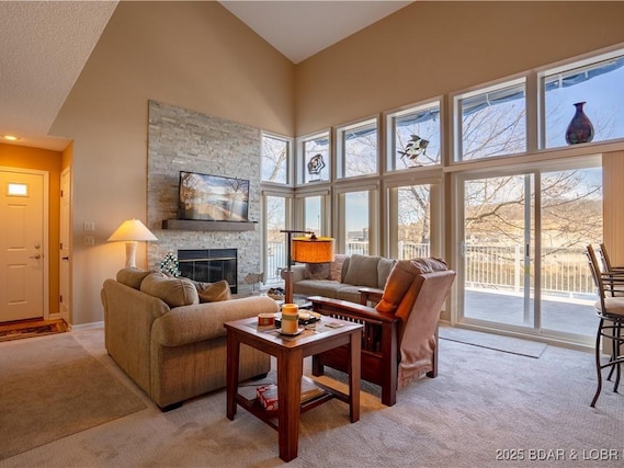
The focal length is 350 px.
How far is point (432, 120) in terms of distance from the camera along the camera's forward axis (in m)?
5.09

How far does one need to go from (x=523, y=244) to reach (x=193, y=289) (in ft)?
12.5

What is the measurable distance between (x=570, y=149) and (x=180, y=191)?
193 inches

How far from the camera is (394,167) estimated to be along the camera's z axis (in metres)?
5.49

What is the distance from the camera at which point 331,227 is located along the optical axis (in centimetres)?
629

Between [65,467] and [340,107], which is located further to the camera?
[340,107]

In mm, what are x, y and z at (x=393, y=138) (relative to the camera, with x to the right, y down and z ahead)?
(1266, -1497, 5510)

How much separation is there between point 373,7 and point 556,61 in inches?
109

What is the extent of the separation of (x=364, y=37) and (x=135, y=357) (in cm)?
571

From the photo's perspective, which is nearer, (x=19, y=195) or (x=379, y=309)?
(x=379, y=309)

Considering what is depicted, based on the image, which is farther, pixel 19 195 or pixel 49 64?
pixel 19 195

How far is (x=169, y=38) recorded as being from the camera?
519cm

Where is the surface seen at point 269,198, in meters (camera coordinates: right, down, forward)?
(-0.83, -0.67, 6.67)

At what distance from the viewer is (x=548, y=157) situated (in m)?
3.95

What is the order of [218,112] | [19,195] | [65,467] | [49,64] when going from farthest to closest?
[218,112] > [19,195] > [49,64] > [65,467]

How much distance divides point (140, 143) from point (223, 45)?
2.34m

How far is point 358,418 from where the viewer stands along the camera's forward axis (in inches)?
87.8

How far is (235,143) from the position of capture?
5.97 m

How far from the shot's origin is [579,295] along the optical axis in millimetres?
3910

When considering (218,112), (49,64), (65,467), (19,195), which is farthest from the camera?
(218,112)

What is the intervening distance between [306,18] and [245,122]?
198 cm

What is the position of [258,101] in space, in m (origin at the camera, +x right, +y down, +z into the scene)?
(-0.99, -2.44, 6.37)

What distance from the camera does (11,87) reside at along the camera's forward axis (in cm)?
264
